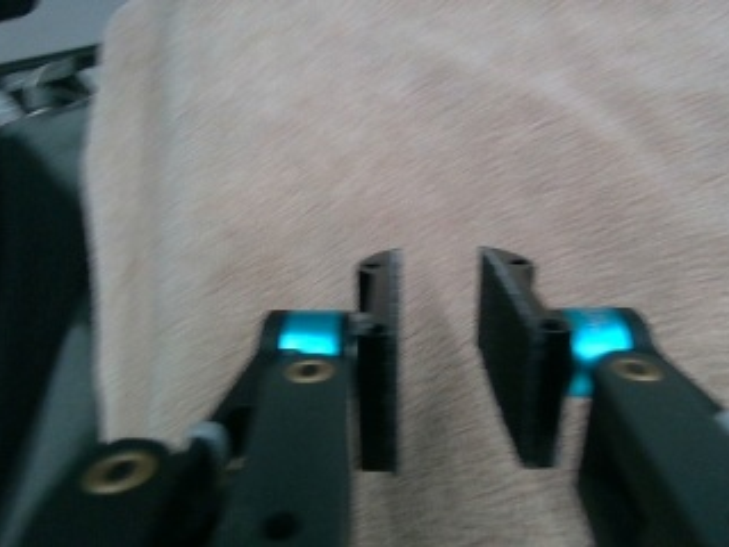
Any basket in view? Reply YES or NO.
NO.

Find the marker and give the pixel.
No marker visible.

The spot at [493, 42] or the spot at [657, 251], which one's closer?
The spot at [657, 251].

